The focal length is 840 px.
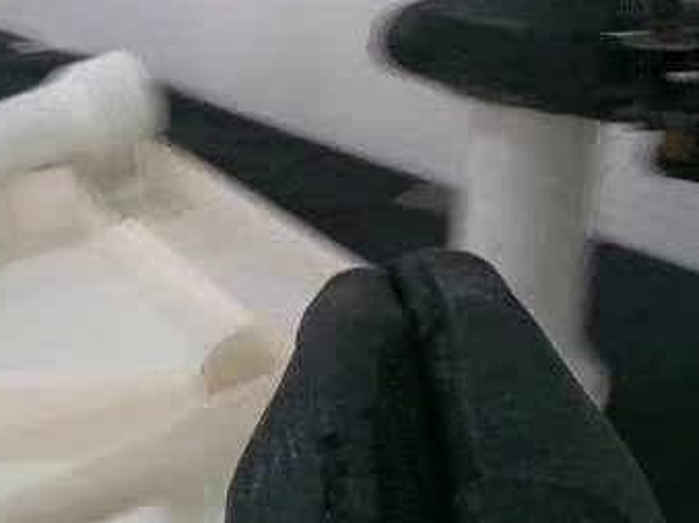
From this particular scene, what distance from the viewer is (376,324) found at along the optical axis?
0.252 ft

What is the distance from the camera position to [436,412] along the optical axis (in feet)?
0.22

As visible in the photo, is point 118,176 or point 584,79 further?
point 118,176

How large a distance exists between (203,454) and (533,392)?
0.20 meters

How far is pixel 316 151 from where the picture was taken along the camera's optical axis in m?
0.54

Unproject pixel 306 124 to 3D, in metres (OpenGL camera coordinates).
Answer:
(-0.029, 0.090, -0.550)

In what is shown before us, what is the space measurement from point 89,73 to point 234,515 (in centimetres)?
40.6

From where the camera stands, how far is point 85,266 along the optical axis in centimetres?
40.9

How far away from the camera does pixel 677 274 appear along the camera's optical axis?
1.334ft

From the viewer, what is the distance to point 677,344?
1.197 ft

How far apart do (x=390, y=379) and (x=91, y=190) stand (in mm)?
399

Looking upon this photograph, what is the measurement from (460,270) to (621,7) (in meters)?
0.11

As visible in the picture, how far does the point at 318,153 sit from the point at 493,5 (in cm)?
37.9

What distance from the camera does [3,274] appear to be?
40.1 centimetres

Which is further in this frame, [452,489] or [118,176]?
[118,176]

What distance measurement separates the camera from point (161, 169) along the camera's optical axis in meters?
0.45

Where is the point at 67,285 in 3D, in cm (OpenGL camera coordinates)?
(-13.3, -1.1, -39.3)

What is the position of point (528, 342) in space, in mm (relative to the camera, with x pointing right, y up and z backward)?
(16, -7, -75)

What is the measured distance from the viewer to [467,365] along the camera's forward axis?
7.1cm

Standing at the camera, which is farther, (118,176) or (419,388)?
(118,176)

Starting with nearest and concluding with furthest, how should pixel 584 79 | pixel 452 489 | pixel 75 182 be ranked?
1. pixel 452 489
2. pixel 584 79
3. pixel 75 182

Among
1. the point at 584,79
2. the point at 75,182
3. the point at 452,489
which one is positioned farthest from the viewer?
the point at 75,182
